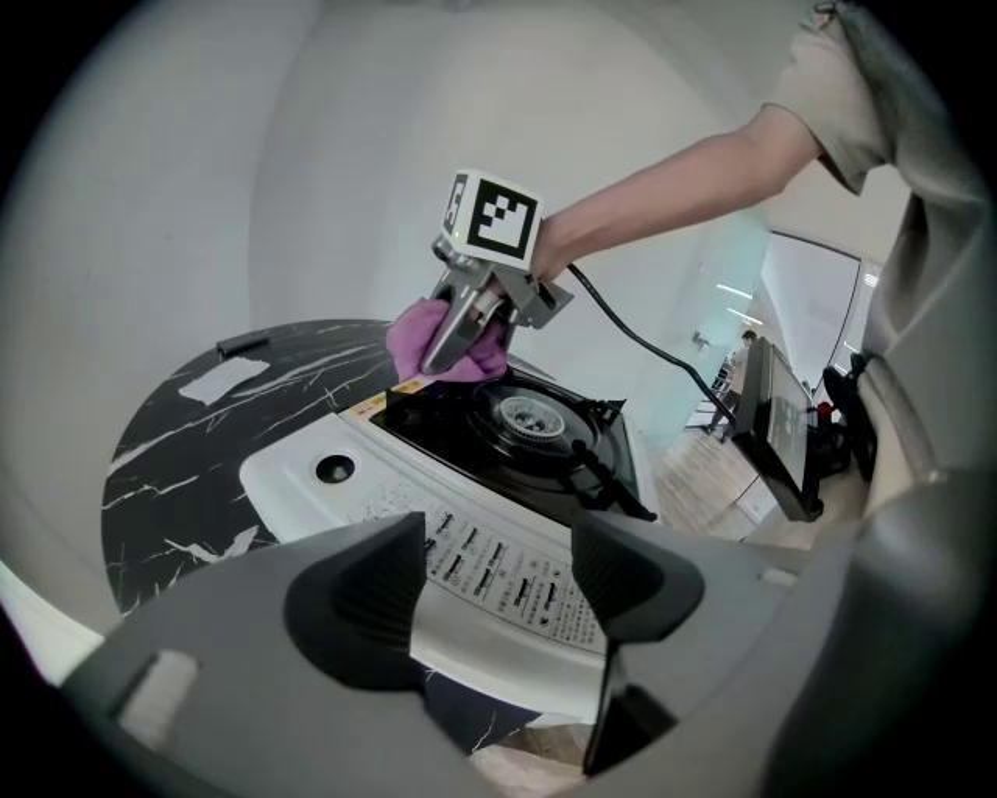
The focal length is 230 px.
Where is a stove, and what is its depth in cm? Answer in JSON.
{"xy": [500, 462], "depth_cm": 16.5}
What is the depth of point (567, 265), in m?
0.22
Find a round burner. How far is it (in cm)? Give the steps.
Position in the image: (527, 416)
Edges: (499, 406), (562, 431)
Size in the image = sqrt((562 - 499)^2 + (431 - 406)^2) = 68 px
True size ≈ 6.8 cm
Distance = focal length * true size / size in the image = 230 * 6.8 / 68 = 23.0 cm
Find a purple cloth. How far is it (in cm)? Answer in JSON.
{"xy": [486, 362], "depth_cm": 26.0}
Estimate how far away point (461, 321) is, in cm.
20.3
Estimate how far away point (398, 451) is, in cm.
14.6
